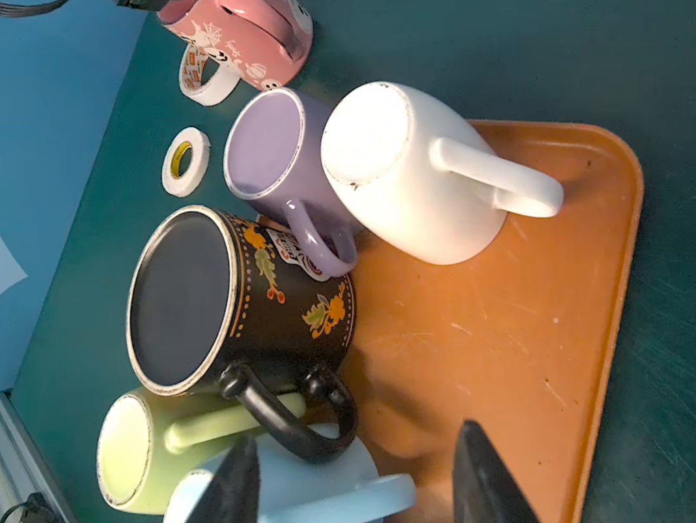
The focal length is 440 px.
- From the camera's view, to catch the white mug at (418,177) before it topples sideways into the handle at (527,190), put the support on its left or right side?
[a] right [b] left
- [a] right
- If the arm swaps the places of the handle and the pink mug at (245,21), which way does the pink mug at (245,21) travel in the image, left or right?
[a] right [b] left
- [a] right
- If the image is cropped to the columns between its right edge and the white mug at (418,177)'s center, is the lilac ceramic mug at (275,177)'s center inside the crop?
[a] yes [b] no
- [b] no
- Under the rule 'ignore the handle unless it is the farther of it and the pink mug at (245,21) from the lens', is the handle ignored?
[a] no [b] yes
- [b] yes
